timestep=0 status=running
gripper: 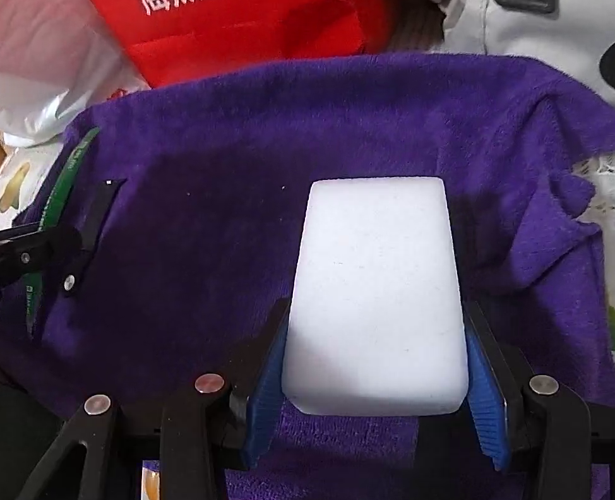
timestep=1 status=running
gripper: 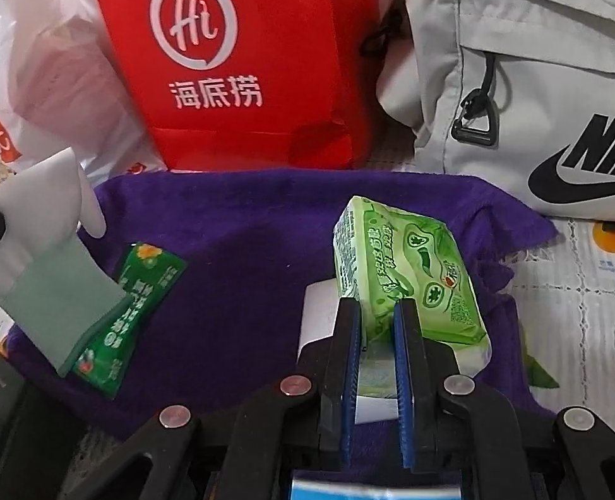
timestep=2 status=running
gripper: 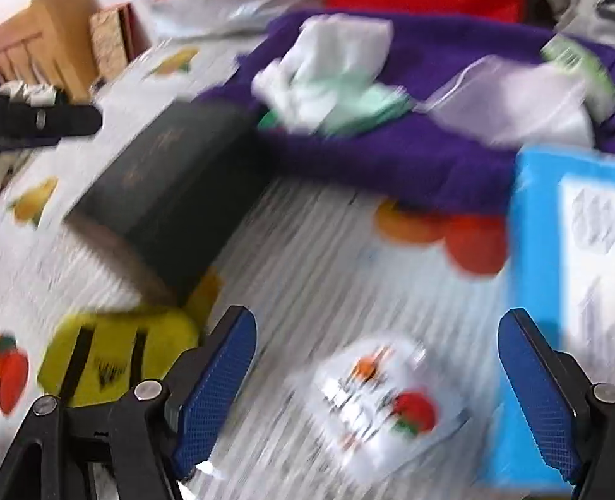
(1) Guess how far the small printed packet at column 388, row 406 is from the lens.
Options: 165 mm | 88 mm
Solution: 165 mm
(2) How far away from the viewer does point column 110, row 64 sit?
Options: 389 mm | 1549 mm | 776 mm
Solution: 776 mm
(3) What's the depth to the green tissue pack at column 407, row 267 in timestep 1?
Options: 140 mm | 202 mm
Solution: 140 mm
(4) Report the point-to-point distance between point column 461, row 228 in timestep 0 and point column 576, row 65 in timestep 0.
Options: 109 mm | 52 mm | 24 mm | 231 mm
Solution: 109 mm
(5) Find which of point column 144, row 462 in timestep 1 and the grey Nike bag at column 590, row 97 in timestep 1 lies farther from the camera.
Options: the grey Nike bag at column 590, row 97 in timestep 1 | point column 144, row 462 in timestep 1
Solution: the grey Nike bag at column 590, row 97 in timestep 1
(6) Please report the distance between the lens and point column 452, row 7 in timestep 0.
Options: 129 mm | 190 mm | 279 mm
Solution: 190 mm
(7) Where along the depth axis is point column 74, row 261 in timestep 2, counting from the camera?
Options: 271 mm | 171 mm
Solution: 271 mm
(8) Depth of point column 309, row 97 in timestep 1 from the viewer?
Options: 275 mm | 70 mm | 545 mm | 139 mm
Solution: 275 mm
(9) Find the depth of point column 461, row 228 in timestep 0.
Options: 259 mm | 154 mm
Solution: 154 mm
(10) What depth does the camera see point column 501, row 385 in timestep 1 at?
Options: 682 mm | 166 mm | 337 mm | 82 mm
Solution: 166 mm
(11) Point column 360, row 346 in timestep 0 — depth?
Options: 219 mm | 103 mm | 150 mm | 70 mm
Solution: 103 mm
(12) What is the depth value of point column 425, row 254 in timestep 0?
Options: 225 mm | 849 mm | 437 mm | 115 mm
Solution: 115 mm
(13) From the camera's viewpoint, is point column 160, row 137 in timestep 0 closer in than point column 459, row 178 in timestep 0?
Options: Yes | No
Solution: No
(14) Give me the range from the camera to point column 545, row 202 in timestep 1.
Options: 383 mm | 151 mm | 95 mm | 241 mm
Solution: 241 mm
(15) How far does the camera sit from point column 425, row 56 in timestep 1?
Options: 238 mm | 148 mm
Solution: 238 mm
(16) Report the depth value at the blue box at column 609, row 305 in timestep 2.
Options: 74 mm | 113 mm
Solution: 113 mm
